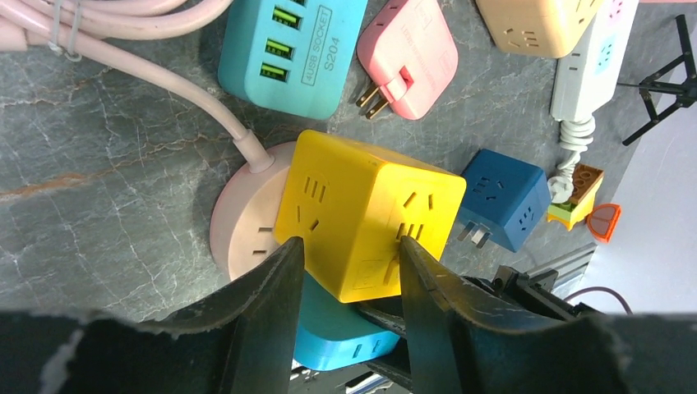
The picture puts the teal USB power strip @ (292, 50) at a depth of 14.8 centimeters.
In camera coordinates, the yellow cube adapter @ (370, 197) has a depth of 12.8 centimeters.
The estimated distance from the yellow cube adapter @ (370, 197) to the teal USB power strip @ (292, 50) is 7.2 centimeters.
